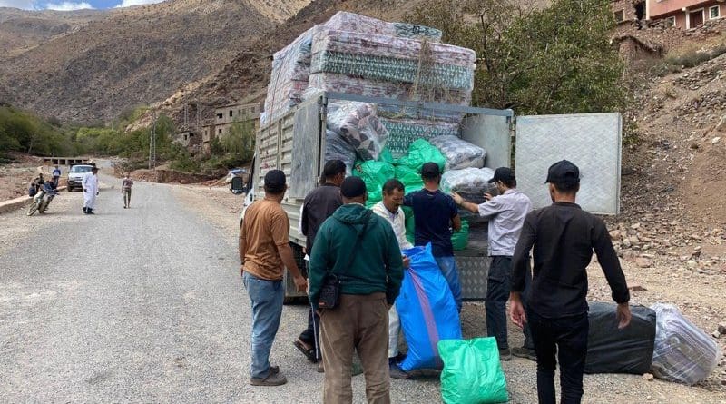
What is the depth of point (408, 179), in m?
5.172
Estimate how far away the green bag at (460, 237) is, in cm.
525.4
